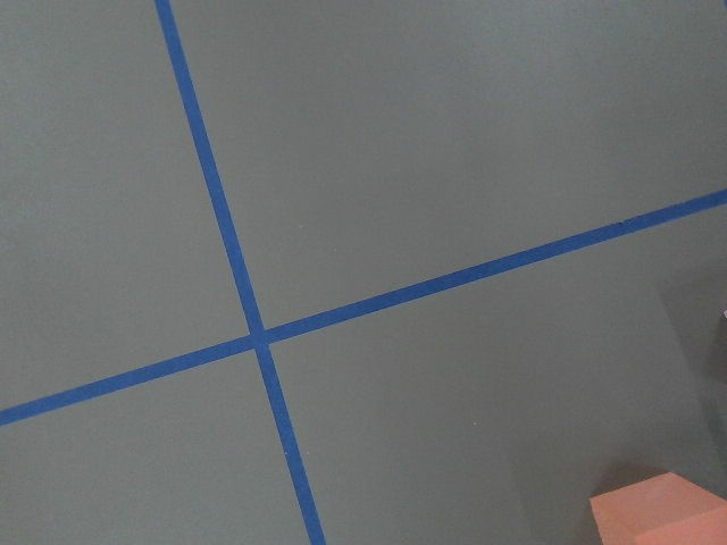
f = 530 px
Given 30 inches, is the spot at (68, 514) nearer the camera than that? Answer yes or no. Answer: yes
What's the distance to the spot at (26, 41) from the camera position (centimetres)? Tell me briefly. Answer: The spot at (26, 41) appears at a camera distance of 37.3 centimetres.
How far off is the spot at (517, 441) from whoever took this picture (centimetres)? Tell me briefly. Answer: From the viewpoint of this photo, the spot at (517, 441) is 36.9 centimetres away.
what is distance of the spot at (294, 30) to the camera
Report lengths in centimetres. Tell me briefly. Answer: The estimated depth of the spot at (294, 30) from the camera is 38.0 centimetres.
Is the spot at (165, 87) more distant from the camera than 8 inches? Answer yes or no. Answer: yes
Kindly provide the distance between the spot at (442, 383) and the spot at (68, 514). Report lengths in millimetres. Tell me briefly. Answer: The spot at (442, 383) and the spot at (68, 514) sit about 271 millimetres from each other.
